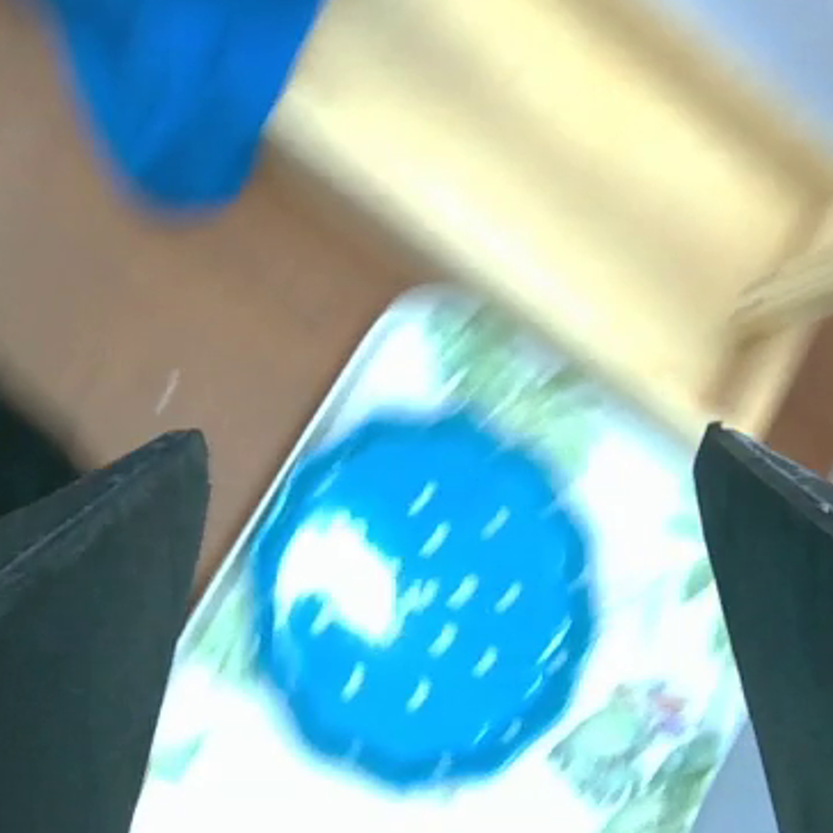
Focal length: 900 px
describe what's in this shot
A round, shiny blue object with pale flecks sits on a white floral tray between two dark gripper fingers, with a pale yellow box-like item and another blue object behind on a brown surface.

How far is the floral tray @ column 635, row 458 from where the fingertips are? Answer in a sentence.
The fingertips are 43.2 centimetres from the floral tray @ column 635, row 458.

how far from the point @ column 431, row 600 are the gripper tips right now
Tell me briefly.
My estimate: 36.1 centimetres.

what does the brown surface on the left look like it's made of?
wood or wood-look laminate

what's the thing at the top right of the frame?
a pale yellow tray or box

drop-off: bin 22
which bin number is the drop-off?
bin 22

